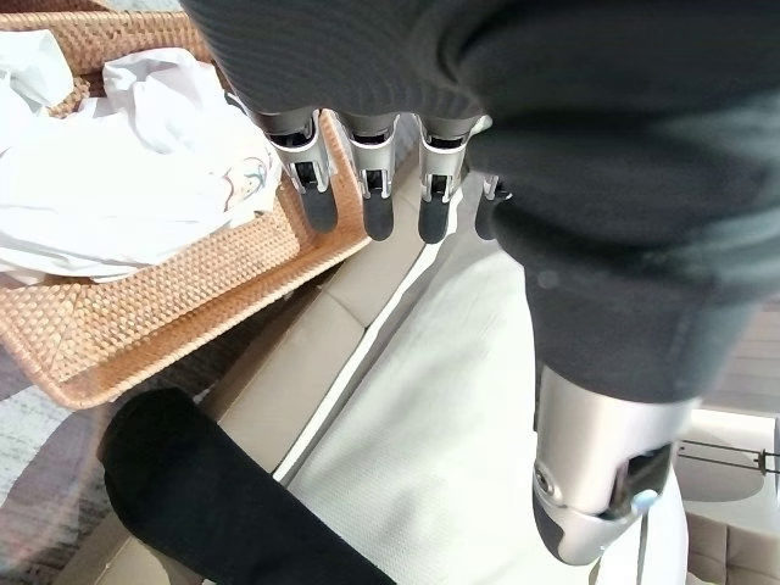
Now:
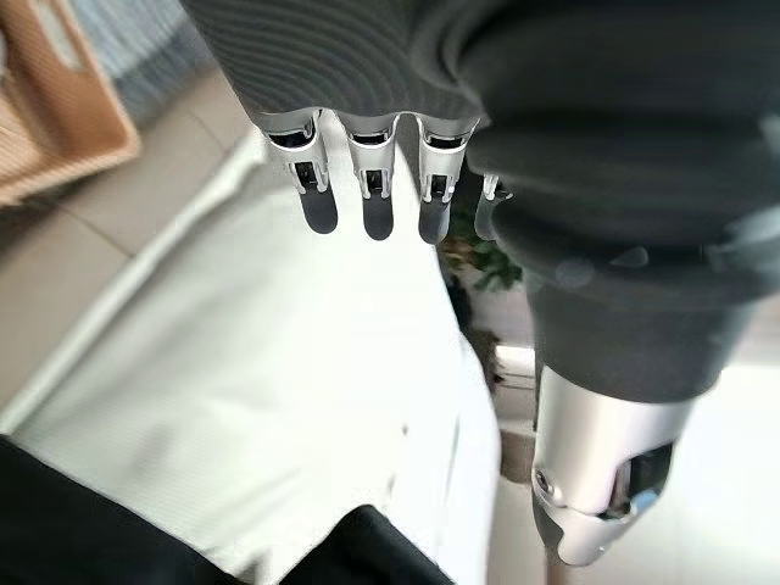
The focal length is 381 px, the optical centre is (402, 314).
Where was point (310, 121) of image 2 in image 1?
on the gripper
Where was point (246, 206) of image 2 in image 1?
[456, 276]
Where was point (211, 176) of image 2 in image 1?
[419, 250]
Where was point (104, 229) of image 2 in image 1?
[346, 303]
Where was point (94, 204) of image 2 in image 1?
[341, 282]
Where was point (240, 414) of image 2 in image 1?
[470, 488]
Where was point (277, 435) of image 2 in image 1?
[501, 513]
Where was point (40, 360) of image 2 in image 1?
[303, 417]
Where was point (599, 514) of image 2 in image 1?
on the gripper
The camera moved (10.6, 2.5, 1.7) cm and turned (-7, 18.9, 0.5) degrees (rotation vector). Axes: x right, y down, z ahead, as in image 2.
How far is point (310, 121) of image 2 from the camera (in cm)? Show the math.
Same point in image 1: it moves with the camera, so can't triangulate
Depth ~ 12.3 cm
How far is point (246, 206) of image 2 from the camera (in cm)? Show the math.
Same point in image 1: (456, 276)
Lens distortion: small
With the camera's turn undone = (456, 276) rotated by (7, -18.9, -0.5) degrees = (328, 227)
Disparity in x = 328 - 246 = 82 px
Pixels from centre = 328 - 402 = -74 px
Depth = (focal length * move right - pixels from centre * move ahead) / disparity = (381 * 10.6 - (-74) * 1.7) / 82 = (4038.6 - (-125.8)) / 82 = 4164.4 / 82 = 50.8 cm
